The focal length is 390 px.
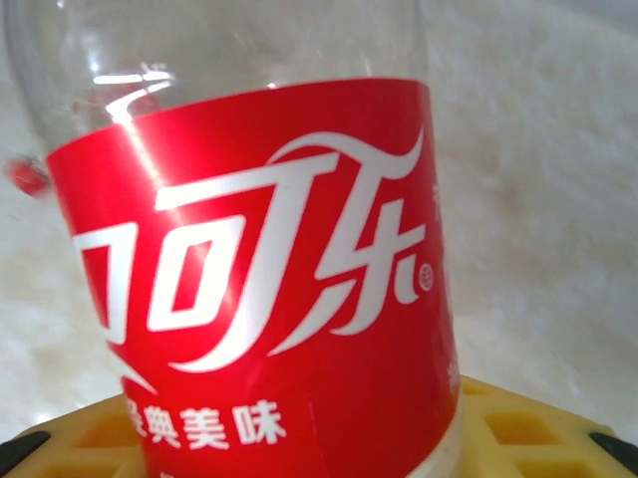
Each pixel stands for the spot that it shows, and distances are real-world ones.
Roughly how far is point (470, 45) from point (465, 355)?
0.288 metres

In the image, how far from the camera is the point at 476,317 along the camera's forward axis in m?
0.287

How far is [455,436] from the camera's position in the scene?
0.216 feet

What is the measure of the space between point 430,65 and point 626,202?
0.204m

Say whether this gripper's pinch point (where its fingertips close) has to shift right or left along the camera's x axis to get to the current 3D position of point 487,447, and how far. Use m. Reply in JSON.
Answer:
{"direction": "right", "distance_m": 0.025}

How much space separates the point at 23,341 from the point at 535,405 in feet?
1.173

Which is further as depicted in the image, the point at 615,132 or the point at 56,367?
the point at 615,132

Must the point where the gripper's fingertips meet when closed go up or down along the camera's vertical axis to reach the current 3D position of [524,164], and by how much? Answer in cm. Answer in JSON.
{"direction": "up", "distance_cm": 10.1}

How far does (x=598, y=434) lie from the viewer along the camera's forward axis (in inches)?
2.47

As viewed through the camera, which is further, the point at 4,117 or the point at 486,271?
the point at 4,117

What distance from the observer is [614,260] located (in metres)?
0.294

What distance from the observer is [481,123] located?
0.342 m

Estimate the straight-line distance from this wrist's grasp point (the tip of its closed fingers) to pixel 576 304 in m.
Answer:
0.269

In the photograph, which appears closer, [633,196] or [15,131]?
[633,196]

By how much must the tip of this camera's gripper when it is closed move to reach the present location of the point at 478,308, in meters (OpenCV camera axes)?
(0.117, 0.013, 0.196)

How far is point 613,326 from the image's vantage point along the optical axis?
0.914 ft

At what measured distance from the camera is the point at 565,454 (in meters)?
0.058

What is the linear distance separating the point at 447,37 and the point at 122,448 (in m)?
0.423

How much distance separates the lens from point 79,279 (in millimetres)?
317

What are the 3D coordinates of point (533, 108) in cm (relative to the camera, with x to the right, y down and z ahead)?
(19.0, -12.0, 34.4)

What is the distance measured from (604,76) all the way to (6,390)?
56.0cm

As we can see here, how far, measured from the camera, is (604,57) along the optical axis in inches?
14.09

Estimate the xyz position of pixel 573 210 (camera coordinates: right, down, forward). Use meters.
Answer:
(0.203, -0.026, 0.310)

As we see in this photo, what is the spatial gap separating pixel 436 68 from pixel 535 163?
0.128m

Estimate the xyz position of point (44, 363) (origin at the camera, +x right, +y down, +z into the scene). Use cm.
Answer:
(-20.9, 9.2, 29.5)

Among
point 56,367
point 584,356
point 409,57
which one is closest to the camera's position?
point 584,356

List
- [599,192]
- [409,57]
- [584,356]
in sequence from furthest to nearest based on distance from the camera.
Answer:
[409,57], [599,192], [584,356]
